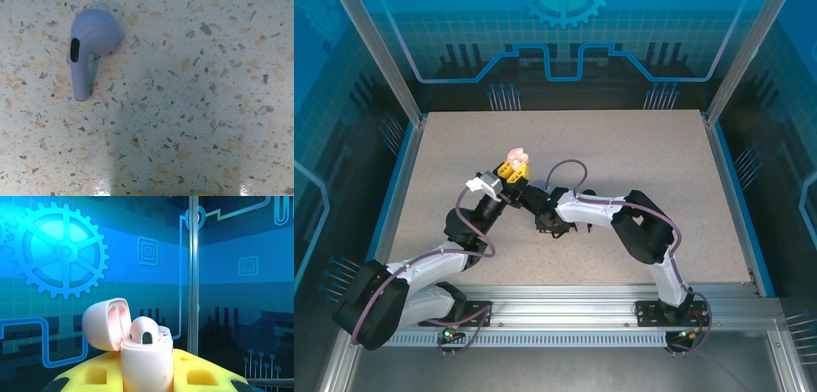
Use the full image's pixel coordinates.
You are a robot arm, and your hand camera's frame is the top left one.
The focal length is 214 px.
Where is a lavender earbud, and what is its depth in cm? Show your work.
Pixel: (88, 46)
Opposite edges: (71, 76), (108, 11)
Apparent size = sqrt((108 - 71)**2 + (76 - 11)**2) = 75 px
Physical size ~ 2.6 cm
Depth = focal length * physical size / apparent size = 214 * 2.6 / 75 = 7.4 cm
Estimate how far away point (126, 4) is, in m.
0.079
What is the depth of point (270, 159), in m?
0.087
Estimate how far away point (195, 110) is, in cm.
8.5
